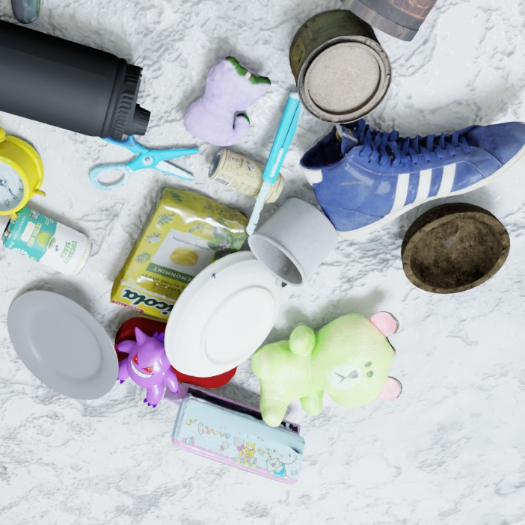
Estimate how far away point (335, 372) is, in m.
0.881
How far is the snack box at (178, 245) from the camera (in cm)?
85.5
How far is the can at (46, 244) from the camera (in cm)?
83.6
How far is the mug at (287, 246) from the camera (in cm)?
81.0
